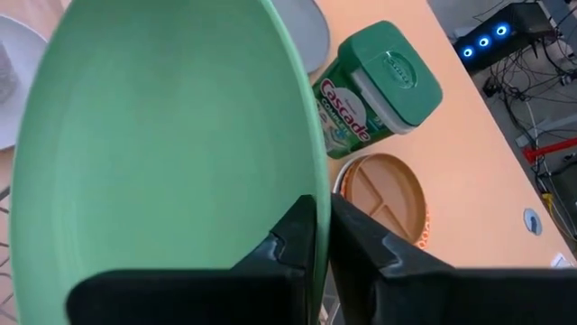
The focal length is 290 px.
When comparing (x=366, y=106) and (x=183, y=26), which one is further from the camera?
(x=366, y=106)

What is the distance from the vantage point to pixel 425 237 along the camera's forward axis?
0.570 m

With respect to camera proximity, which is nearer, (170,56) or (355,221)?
(355,221)

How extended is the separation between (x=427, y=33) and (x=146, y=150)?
3.091 ft

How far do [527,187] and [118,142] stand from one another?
1.049 metres

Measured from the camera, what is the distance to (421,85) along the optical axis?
449 millimetres

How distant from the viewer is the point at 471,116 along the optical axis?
0.835 meters

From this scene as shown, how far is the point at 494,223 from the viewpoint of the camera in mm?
725

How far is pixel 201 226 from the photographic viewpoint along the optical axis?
15.7 cm

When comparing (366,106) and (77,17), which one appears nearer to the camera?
(77,17)

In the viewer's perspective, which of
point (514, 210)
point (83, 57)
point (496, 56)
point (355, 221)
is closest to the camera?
point (355, 221)

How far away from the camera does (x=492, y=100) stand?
242.4cm

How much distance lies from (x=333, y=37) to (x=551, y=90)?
9.442 ft

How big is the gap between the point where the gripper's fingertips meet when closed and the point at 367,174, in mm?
461

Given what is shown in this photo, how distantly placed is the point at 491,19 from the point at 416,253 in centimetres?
275.1

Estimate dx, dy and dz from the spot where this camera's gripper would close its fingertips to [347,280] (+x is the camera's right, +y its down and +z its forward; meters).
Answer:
(0.005, 0.013, -0.030)

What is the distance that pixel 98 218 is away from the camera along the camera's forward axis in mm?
178

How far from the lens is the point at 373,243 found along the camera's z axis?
6.9 cm

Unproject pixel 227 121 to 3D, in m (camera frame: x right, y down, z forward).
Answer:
(-0.031, -0.020, 0.150)

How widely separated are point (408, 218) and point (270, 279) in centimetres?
58.7

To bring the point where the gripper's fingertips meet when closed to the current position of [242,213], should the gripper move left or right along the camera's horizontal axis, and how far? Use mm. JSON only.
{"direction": "left", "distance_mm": 33}

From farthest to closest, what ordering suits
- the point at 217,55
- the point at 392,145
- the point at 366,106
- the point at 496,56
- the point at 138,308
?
the point at 496,56 → the point at 392,145 → the point at 366,106 → the point at 217,55 → the point at 138,308

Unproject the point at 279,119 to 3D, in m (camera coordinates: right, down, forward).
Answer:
(-0.004, -0.018, 0.124)

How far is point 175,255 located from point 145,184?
0.047 m

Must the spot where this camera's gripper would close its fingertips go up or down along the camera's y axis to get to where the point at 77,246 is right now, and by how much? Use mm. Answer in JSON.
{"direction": "down", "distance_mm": 32}

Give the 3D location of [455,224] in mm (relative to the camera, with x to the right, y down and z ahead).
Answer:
(372, 141, 659)

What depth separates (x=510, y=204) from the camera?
0.785 meters
